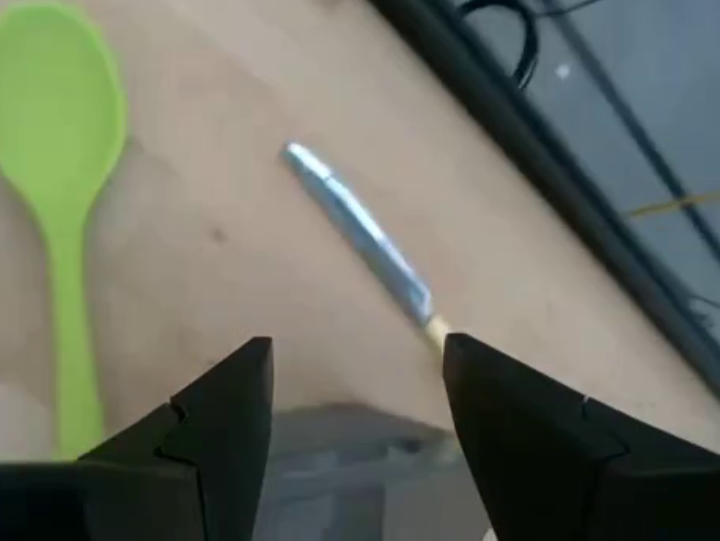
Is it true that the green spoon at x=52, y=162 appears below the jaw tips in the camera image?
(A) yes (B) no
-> (B)
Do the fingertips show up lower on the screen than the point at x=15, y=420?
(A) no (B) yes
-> (A)
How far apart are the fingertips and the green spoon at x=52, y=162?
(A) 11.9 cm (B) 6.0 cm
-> (A)
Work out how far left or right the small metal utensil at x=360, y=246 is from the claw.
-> 1.4 cm right
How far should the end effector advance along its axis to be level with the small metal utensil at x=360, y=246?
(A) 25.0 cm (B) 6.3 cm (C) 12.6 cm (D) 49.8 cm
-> (C)
